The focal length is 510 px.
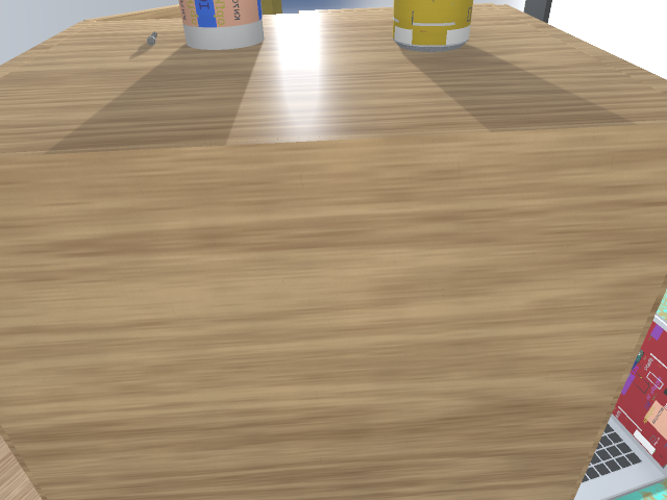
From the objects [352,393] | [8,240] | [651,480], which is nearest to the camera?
[8,240]

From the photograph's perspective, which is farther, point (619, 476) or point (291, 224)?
point (619, 476)

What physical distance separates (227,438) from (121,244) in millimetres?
156

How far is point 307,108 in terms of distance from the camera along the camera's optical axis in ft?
0.832

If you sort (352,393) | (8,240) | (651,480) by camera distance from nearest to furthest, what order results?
1. (8,240)
2. (352,393)
3. (651,480)

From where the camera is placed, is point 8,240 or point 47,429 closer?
point 8,240

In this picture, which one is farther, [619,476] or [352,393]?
[619,476]

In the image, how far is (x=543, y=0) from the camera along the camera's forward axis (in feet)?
5.370

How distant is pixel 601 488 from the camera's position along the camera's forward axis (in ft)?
2.404

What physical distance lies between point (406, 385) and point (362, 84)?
0.181m

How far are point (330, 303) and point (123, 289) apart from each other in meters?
0.106

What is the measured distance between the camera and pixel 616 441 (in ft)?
2.604

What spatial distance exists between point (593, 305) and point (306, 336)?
0.162m

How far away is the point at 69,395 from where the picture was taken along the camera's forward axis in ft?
0.977

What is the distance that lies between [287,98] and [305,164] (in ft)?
0.202

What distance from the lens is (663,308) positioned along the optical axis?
1062 millimetres

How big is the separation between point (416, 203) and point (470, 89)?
0.081 meters

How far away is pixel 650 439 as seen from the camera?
763 mm

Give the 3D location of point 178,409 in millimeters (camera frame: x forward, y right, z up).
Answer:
(311, -95, -98)

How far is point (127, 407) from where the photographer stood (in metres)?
0.307

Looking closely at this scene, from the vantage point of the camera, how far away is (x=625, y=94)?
0.259 m

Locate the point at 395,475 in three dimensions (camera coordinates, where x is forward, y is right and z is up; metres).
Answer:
(0.366, 0.045, -0.163)

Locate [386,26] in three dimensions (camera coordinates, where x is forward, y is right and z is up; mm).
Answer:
(415, 43, 183)
